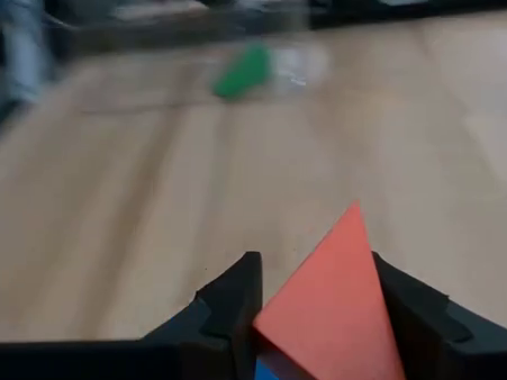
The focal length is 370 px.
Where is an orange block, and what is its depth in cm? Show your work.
Pixel: (322, 325)
Opposite edges: (260, 336), (384, 303)
Size in the image = sqrt((384 - 260)^2 + (336 - 303)^2) = 128 px
Real size ≈ 2.8 cm
Depth = focal length * real size / size in the image = 370 * 2.8 / 128 = 8.1 cm
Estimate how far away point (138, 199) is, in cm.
25.6
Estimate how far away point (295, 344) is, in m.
0.07
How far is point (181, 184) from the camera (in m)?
0.26
